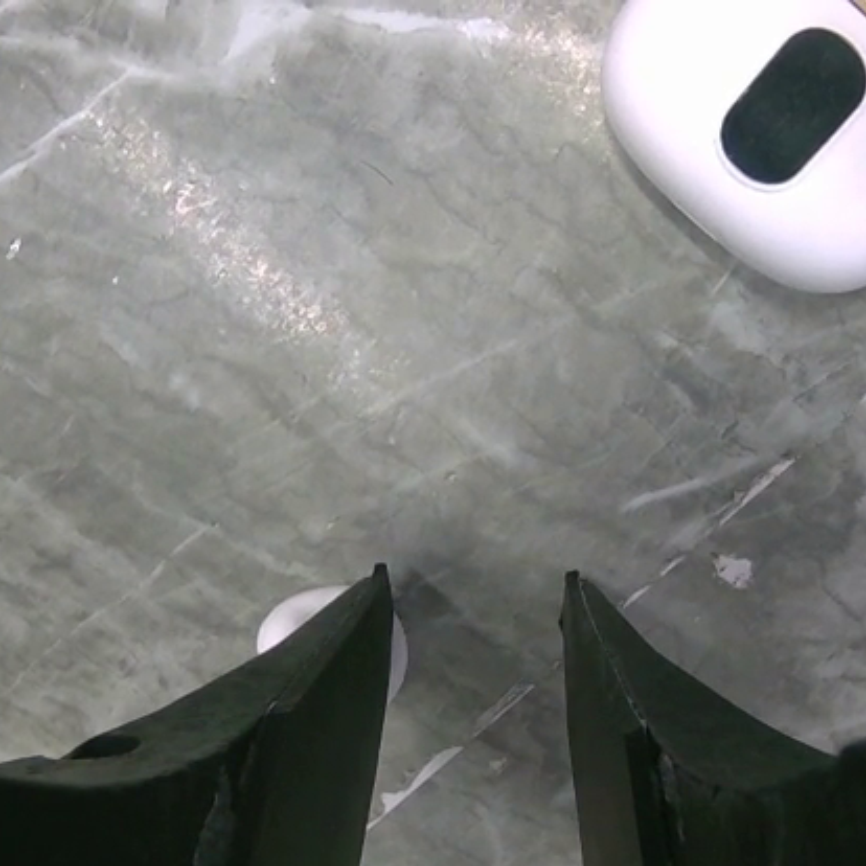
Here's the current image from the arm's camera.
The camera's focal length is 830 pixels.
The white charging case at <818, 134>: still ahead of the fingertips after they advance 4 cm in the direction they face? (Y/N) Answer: N
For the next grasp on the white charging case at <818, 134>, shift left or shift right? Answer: Right
